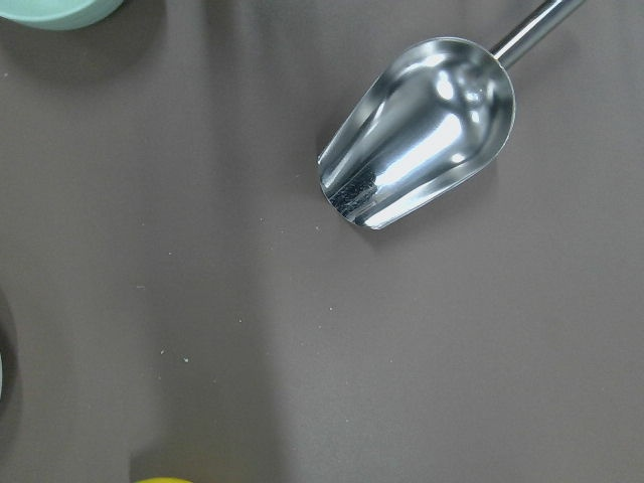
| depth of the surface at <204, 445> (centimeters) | 35.6 |
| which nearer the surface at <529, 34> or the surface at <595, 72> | surface at <529, 34> |
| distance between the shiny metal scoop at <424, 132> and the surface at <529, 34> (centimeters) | 9.1 |
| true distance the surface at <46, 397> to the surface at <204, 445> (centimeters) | 12.7 |
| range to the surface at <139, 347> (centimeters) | 35.7 |
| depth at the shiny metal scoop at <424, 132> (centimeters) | 33.4 |
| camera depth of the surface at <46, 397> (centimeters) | 35.7 |
